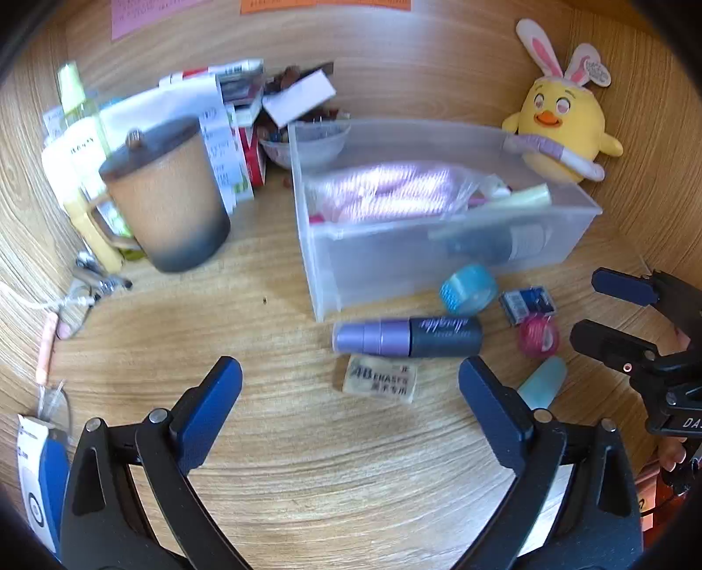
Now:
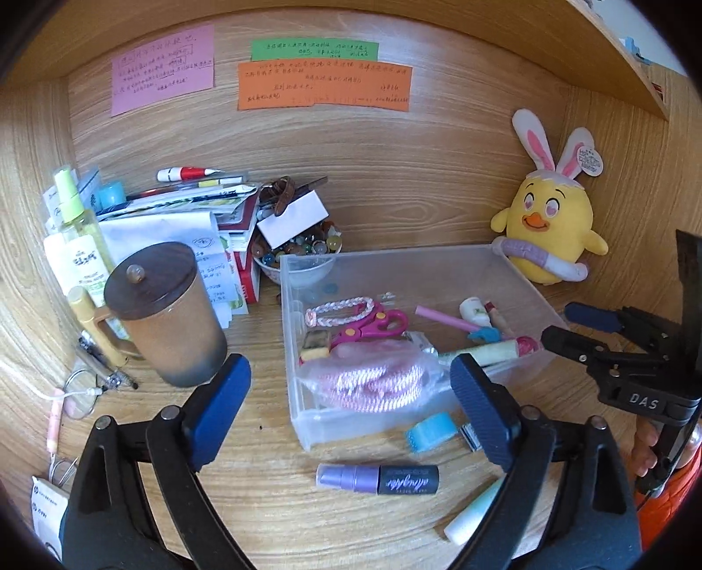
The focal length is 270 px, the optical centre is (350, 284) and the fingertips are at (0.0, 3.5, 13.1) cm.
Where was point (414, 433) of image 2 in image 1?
[450, 286]
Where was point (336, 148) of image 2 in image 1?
[341, 42]
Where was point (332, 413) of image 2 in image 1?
[350, 229]
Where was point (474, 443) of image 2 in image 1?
[513, 315]
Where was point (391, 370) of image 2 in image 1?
[414, 173]
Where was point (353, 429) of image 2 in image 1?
[375, 267]
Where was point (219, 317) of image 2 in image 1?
[221, 191]
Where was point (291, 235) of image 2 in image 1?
[299, 113]
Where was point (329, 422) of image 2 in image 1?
[346, 246]
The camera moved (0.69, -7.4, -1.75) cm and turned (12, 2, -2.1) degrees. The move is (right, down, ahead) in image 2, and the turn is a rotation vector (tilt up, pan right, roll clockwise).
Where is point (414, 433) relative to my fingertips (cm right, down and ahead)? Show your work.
Same point in image 1: (450, 286)
Lens distortion: too large to triangulate
Depth by eye ≈ 17.6 cm
Right of the camera ≈ 4.8 cm
Down from the camera ≈ 11.2 cm
Offset = (right, down, depth) − fingertips = (4.8, 11.2, 17.6) − (0.0, 3.5, 13.1) = (4.8, 7.7, 4.5) cm
Is that point where the fingertips would close? no
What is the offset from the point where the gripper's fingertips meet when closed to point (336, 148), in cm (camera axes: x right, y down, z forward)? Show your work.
Same point in image 1: (341, 42)
Lens distortion: too large to triangulate
Depth by eye ≈ 30.6 cm
Right of the camera ≈ -1.8 cm
Down from the camera ≈ -16.9 cm
Offset = (right, down, depth) − fingertips = (-1.8, -16.9, 30.6) − (0.0, 3.5, 13.1) = (-1.8, -20.4, 17.5) cm
Is that point where the fingertips would close? no
